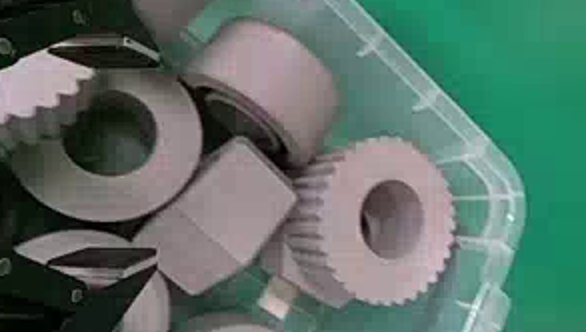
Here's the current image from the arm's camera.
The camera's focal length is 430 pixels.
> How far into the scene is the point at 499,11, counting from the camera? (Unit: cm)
About 48.8 centimetres from the camera.
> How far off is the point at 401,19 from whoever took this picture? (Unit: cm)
Around 43.5 centimetres.
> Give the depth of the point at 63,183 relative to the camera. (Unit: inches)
It's roughly 9.7 inches from the lens.
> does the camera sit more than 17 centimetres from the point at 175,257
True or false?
true
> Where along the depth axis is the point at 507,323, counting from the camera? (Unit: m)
Maybe 0.440 metres.
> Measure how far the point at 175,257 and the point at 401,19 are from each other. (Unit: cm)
That's roughly 32.6 centimetres.
